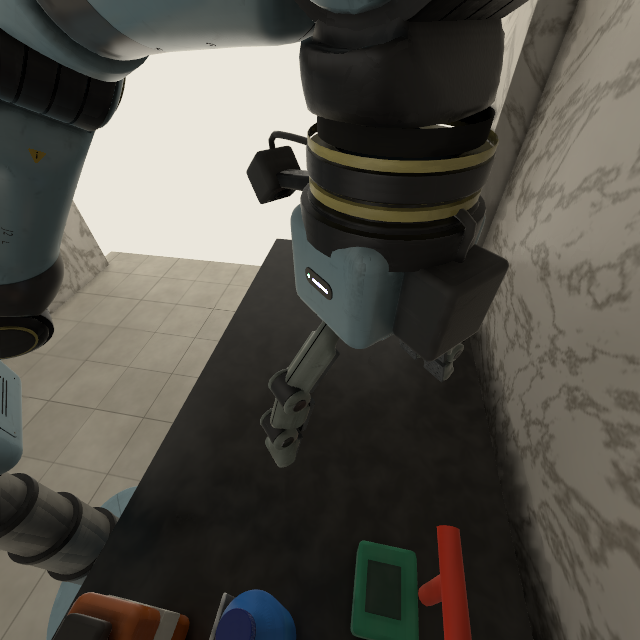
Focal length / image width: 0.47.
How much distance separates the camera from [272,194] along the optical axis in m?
0.18

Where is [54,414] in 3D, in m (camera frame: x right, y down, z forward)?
(-1.463, 0.521, 1.738)

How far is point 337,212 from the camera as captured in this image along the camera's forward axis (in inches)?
4.16

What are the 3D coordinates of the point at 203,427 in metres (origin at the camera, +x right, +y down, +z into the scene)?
(-0.261, 0.241, 0.707)

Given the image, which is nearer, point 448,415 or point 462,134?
point 462,134

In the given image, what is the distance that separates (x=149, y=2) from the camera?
11.9 cm

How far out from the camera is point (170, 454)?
66.4 centimetres

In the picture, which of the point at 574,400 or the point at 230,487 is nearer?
the point at 574,400

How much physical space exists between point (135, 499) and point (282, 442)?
0.61 m

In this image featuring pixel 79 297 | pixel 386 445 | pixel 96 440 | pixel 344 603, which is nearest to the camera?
pixel 344 603

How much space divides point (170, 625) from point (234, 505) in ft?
0.63

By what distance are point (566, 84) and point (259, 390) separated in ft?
3.12

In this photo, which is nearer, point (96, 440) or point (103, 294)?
point (96, 440)

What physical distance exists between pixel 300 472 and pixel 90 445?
5.018 ft

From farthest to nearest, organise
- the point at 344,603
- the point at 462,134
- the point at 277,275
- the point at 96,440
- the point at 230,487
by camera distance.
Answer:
1. the point at 96,440
2. the point at 277,275
3. the point at 230,487
4. the point at 344,603
5. the point at 462,134

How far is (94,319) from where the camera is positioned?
2287mm

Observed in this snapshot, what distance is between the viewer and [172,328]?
2.21 m

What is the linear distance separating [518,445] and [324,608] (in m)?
0.50

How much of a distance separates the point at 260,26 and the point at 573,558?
72.5 centimetres

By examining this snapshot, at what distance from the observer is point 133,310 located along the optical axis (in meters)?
2.35

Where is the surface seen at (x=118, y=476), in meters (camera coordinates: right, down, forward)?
(-0.957, 0.743, 1.497)

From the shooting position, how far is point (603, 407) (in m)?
0.46

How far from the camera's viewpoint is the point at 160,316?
2301 mm
